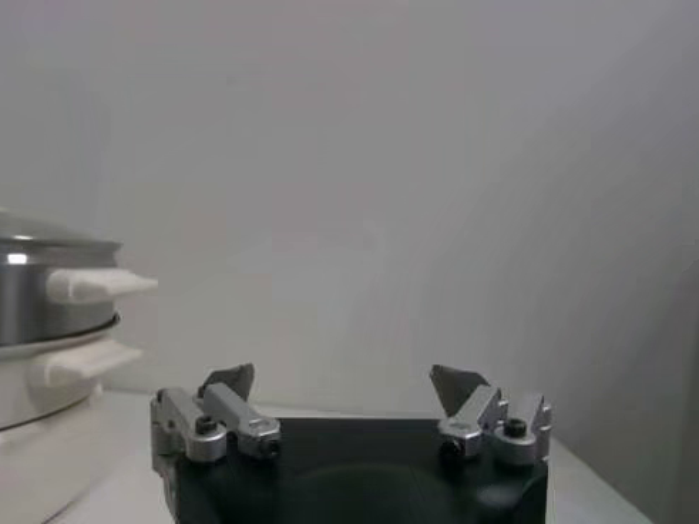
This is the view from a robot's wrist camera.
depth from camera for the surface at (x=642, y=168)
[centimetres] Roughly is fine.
68 cm

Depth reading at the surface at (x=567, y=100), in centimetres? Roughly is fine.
67 cm

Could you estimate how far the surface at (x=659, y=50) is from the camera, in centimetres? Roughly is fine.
67 cm

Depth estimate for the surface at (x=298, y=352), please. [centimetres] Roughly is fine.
68 cm

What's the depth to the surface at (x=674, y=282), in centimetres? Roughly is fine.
69 cm

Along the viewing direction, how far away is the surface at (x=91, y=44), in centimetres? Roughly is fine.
66 cm

